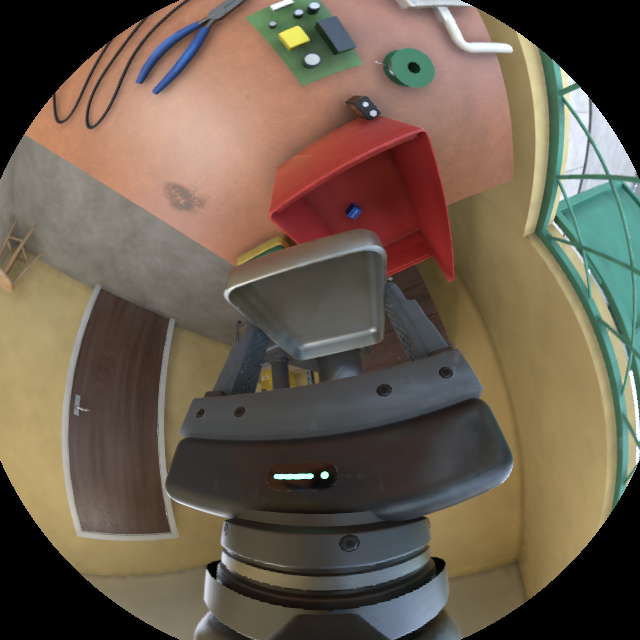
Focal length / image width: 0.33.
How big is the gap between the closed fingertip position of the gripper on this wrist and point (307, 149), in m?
0.196

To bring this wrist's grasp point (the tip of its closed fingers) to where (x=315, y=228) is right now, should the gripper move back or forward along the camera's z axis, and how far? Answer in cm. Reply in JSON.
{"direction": "forward", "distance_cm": 9.5}

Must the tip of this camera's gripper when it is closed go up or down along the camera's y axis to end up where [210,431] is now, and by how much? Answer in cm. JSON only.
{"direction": "down", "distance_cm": 4.7}

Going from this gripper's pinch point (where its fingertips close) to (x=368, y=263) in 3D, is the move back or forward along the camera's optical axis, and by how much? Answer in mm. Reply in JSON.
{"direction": "back", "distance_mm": 33}

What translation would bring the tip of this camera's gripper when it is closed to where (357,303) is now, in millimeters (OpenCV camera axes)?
(27, -6, 6)

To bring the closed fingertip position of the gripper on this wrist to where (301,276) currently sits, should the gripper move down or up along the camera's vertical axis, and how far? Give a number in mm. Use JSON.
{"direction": "up", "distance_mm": 20}

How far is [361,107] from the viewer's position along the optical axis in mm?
129

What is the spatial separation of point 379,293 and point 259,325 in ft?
0.277

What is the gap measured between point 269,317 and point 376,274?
8.5 cm

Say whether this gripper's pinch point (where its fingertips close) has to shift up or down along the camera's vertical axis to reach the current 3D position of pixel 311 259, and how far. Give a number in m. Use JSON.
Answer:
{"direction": "up", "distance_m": 0.022}

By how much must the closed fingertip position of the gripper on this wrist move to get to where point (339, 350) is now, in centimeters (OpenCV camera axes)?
(1.8, 3.7, 5.1)

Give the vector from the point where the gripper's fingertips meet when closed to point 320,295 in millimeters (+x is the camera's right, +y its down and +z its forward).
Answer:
(-1, -10, -9)

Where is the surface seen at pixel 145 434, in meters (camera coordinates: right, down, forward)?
(-1.378, 0.904, 1.080)

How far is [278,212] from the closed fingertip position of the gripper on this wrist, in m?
0.095

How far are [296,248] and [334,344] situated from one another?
0.127 meters

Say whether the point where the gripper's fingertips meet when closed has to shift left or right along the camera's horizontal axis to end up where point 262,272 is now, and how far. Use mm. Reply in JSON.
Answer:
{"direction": "left", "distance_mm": 30}

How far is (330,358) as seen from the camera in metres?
0.617

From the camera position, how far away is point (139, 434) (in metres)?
1.035

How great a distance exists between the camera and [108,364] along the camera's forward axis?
1025mm

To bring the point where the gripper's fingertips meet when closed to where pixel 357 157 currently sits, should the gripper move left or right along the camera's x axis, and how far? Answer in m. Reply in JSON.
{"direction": "right", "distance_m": 0.026}
